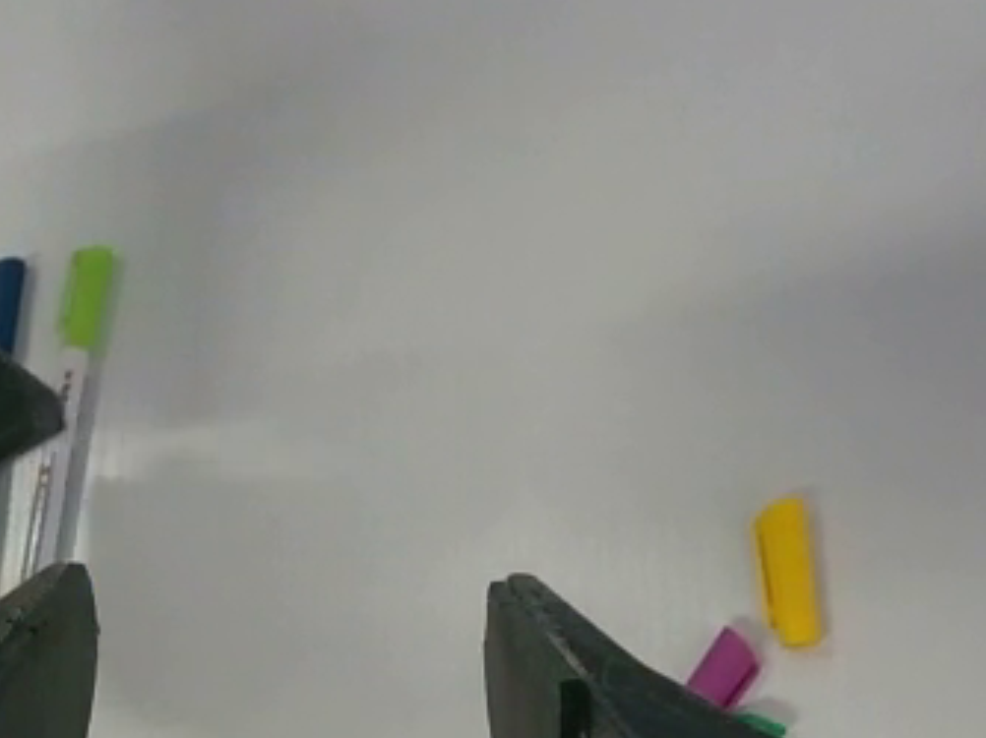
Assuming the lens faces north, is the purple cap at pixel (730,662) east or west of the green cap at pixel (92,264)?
east
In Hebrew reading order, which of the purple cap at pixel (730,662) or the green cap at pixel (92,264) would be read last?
the green cap
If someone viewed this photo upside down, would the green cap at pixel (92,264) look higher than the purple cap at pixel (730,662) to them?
no
